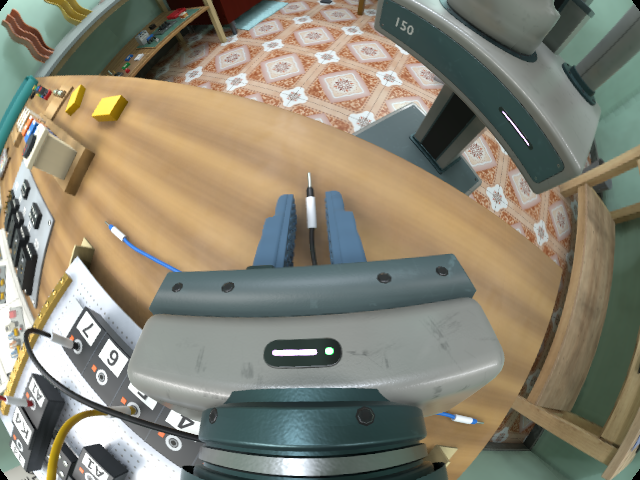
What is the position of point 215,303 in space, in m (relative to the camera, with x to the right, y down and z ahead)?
(-0.033, 0.020, 0.067)

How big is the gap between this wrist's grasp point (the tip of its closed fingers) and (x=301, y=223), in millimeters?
15

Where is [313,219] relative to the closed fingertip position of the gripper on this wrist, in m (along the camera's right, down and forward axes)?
(0.002, 0.010, 0.000)

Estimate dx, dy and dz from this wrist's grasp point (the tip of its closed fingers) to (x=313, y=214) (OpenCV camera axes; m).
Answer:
(0.002, 0.006, 0.000)

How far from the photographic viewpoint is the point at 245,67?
1.146 m

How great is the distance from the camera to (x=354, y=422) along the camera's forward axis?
34 millimetres

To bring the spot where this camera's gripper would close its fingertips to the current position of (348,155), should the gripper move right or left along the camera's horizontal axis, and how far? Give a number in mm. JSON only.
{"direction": "right", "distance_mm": 29}

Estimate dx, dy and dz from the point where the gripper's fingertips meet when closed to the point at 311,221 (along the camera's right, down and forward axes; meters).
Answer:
(0.001, 0.011, -0.001)

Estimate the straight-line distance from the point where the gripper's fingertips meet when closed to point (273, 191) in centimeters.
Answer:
3.2

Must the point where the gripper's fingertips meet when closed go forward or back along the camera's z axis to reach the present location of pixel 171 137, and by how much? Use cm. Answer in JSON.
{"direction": "forward", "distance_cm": 2.2}

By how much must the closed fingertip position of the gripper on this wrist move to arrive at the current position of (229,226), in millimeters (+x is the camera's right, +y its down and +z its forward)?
(-61, 14, 6)

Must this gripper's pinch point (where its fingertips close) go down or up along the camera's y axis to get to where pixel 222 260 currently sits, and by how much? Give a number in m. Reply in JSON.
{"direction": "down", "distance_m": 0.039}

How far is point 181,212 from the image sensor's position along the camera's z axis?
17.1 cm

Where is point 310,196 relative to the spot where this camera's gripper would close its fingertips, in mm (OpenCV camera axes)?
(0, -7, 2)

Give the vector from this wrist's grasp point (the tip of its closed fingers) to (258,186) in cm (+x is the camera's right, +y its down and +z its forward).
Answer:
(-4.0, -1.7, 1.1)

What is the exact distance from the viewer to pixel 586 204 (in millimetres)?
728

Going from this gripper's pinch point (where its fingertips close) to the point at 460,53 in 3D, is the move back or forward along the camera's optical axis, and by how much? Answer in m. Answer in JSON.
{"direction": "forward", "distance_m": 0.022}

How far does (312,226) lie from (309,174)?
0.040 meters
